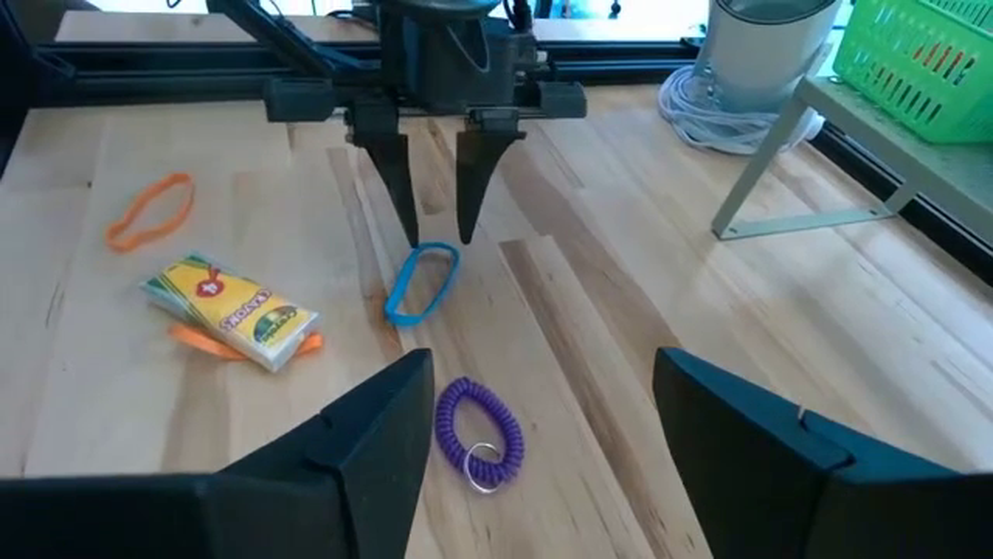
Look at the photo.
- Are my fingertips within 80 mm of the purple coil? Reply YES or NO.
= NO
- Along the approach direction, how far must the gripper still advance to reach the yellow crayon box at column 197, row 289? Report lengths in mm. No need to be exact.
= 168
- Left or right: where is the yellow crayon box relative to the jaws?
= left
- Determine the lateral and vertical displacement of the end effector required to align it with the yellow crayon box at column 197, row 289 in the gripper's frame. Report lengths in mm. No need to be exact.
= left: 188, then down: 51
